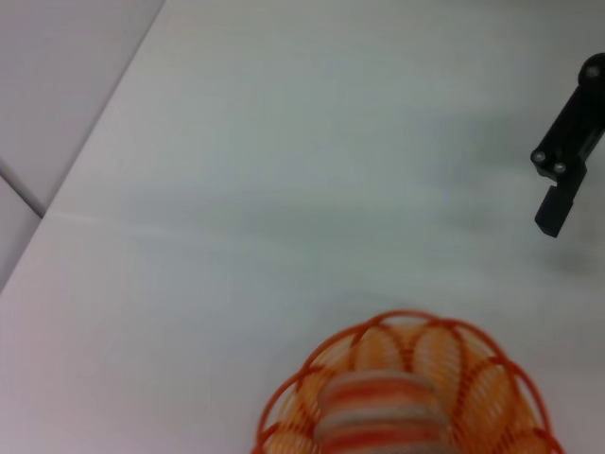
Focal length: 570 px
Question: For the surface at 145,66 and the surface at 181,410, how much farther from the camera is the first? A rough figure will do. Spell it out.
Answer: Nineteen centimetres

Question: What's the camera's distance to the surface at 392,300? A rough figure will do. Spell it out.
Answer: Thirty-three centimetres

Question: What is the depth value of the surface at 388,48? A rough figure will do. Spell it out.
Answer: Forty-six centimetres

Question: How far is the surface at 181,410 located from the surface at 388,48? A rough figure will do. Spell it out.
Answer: Thirty-one centimetres

